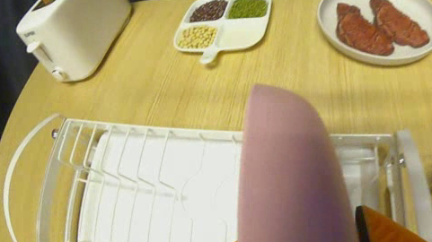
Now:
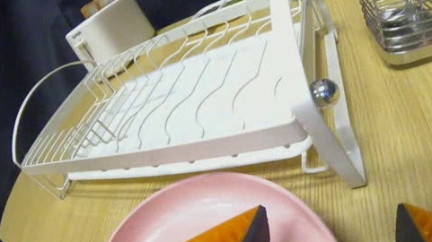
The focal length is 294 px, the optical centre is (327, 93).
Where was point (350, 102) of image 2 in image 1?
out of view
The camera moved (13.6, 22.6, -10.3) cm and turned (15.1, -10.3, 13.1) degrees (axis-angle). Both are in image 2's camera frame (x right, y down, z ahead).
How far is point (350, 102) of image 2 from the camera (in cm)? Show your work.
In image 1: out of view, so can't triangulate
Depth by eye ≈ 25.0 cm
